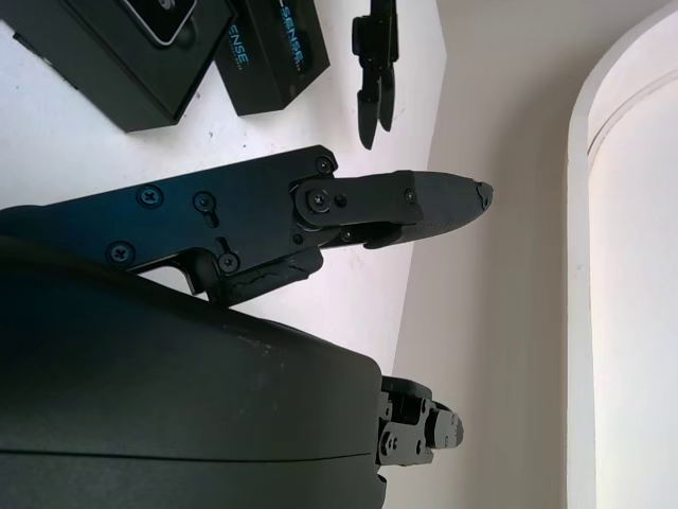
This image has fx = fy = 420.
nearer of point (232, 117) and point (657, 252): Point (232, 117)
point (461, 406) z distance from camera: 60 cm
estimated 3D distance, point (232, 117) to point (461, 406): 50 cm
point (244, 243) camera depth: 8 cm
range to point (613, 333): 57 cm
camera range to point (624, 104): 67 cm
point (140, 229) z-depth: 7 cm
